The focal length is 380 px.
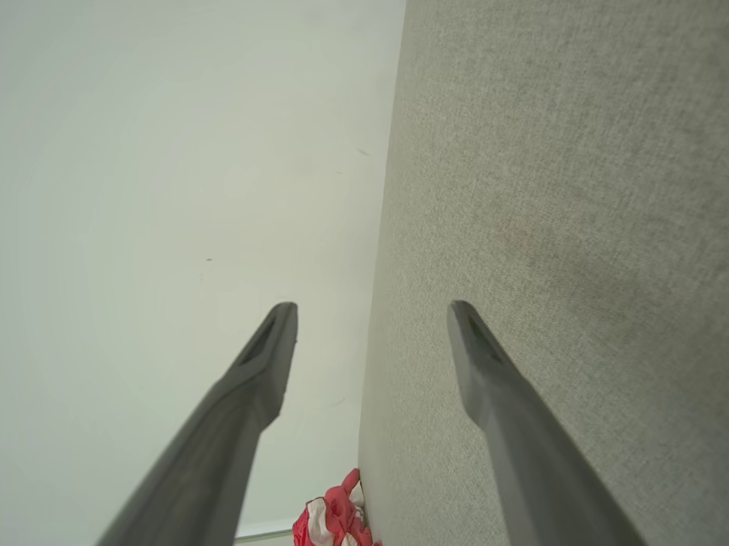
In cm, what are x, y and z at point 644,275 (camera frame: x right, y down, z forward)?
(7.8, 0.1, 10.1)

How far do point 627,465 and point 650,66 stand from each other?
11.5 cm

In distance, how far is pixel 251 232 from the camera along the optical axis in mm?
594

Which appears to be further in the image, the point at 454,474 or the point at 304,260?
the point at 304,260

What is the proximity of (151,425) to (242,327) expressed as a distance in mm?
340

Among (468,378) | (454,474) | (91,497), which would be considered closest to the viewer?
(468,378)

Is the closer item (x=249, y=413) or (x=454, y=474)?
(x=249, y=413)

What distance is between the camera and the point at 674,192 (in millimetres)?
92

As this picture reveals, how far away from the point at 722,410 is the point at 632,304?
0.108ft

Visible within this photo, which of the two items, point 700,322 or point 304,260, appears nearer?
point 700,322

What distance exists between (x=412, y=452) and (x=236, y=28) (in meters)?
0.491

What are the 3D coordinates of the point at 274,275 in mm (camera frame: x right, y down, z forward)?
(-149, 4, 640)

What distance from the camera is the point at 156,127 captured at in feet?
1.634

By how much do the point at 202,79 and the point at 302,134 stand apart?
0.136 metres

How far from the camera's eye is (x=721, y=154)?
8.1cm

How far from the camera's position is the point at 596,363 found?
0.118 meters

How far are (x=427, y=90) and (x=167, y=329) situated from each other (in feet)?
2.026

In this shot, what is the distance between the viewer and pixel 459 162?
19.4cm

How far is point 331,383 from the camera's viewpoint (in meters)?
0.803

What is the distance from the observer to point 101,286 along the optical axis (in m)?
0.615

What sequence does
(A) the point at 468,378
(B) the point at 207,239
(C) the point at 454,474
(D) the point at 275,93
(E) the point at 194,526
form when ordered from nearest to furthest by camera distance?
(E) the point at 194,526 → (A) the point at 468,378 → (C) the point at 454,474 → (D) the point at 275,93 → (B) the point at 207,239

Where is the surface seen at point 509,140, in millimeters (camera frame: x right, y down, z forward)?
(59, -54, 152)

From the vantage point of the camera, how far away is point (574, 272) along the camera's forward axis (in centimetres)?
12.4
